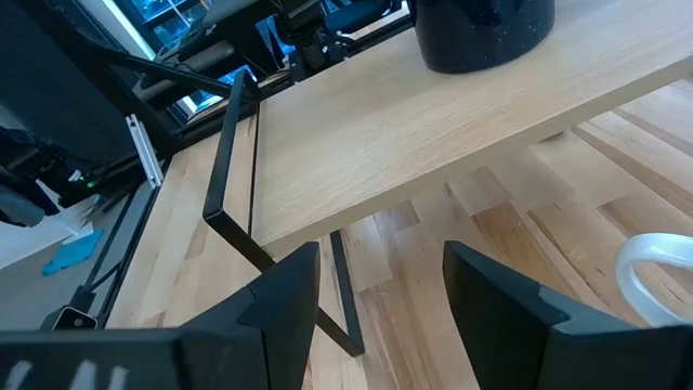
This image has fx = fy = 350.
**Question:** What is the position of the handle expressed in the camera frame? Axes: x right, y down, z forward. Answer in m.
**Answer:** (0.138, 0.024, 0.155)

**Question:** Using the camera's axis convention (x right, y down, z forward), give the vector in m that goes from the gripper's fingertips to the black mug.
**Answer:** (0.063, -0.116, 0.101)

